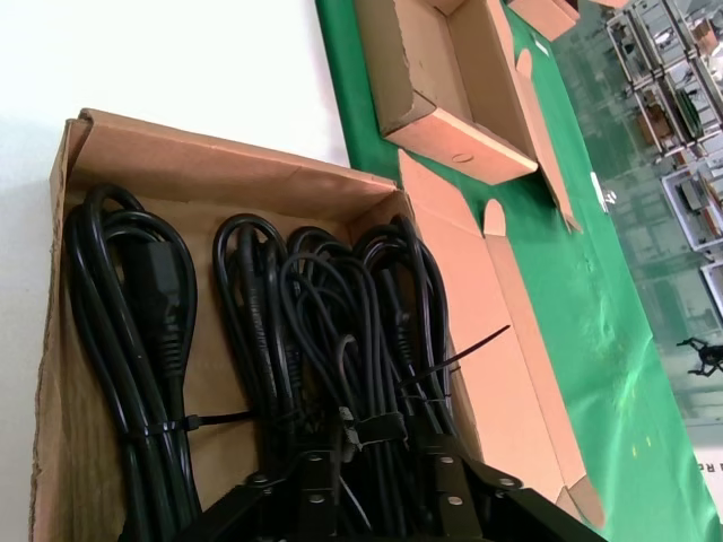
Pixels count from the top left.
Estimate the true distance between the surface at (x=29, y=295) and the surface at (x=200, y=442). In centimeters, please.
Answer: Measured in 3D, the distance from the surface at (x=29, y=295) to the surface at (x=200, y=442) is 9.2 cm.
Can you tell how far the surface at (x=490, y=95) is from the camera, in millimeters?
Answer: Along the camera's viewing axis, the surface at (x=490, y=95) is 473 mm out.
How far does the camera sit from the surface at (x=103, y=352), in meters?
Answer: From where the picture was taken, the surface at (x=103, y=352) is about 0.166 m away.
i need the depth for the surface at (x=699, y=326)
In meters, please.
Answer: The distance between the lens and the surface at (x=699, y=326) is 2.973 m.
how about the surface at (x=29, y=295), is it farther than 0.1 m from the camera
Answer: Yes.
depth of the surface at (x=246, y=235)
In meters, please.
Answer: The camera is separated from the surface at (x=246, y=235) by 0.218 m.
